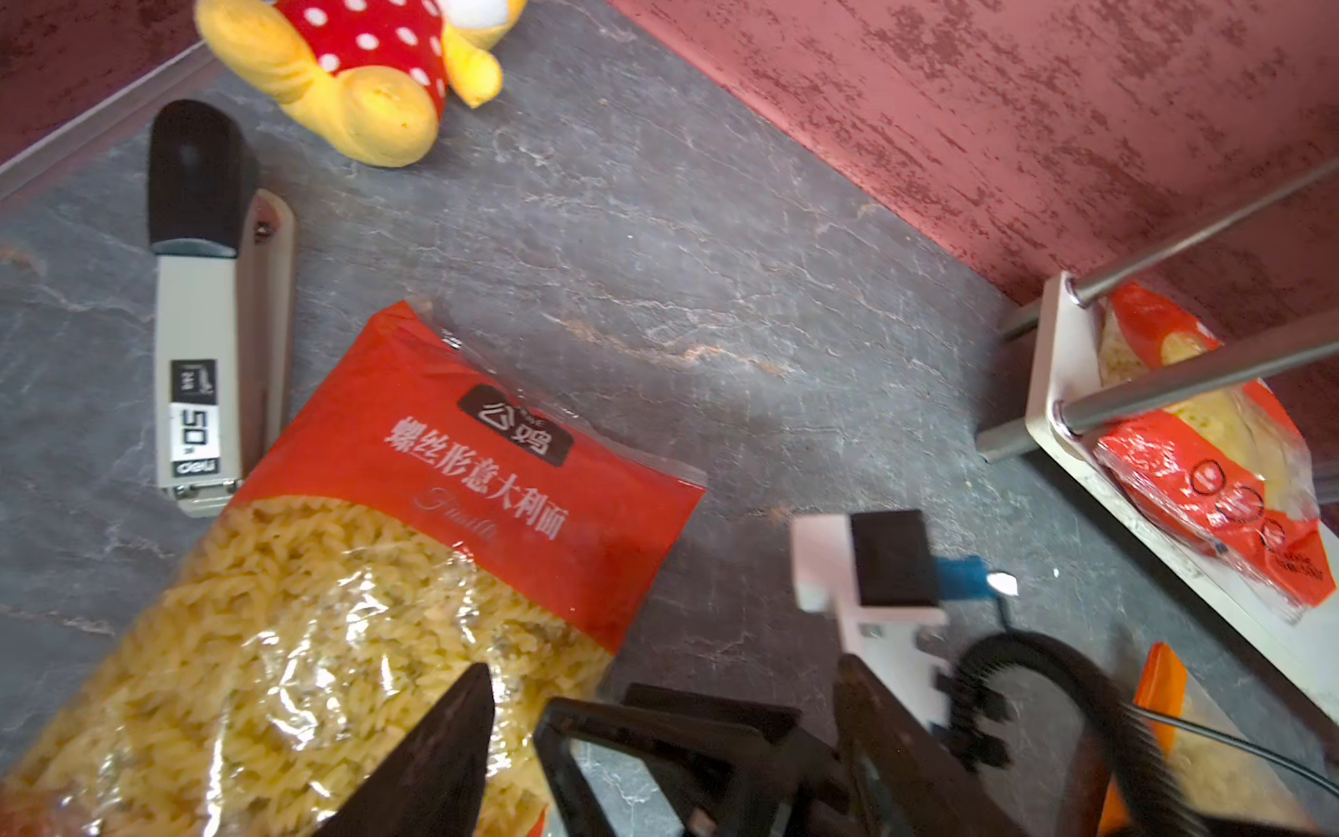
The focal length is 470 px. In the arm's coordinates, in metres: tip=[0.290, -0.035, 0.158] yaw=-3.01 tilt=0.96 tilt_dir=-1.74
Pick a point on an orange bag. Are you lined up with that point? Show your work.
Orange bag: at (1211, 460)
Going straight down, the gripper lands at: (554, 669)
Gap right in the picture ≈ 0.406 m
Gap up in the picture ≈ 0.107 m
Picture right, in the arm's axes = (cos(yaw), sin(yaw)) = (cos(-3.01), sin(-3.01)) = (-0.991, -0.131)
Picture up, in the arm's axes = (-sin(yaw), cos(yaw)) = (0.131, -0.991)
Move = gap right × picture right + gap up × picture up = 0.406 × (-0.991, -0.131) + 0.107 × (0.131, -0.991) = (-0.388, -0.159) m
Goal = tip + move = (0.290, -0.035) + (-0.388, -0.159) = (-0.098, -0.194) m
Distance to move = √((-0.388)² + (-0.159)²) = 0.419 m
Lined up (within 0.02 m)? 0.419 ≥ 0.02, so no
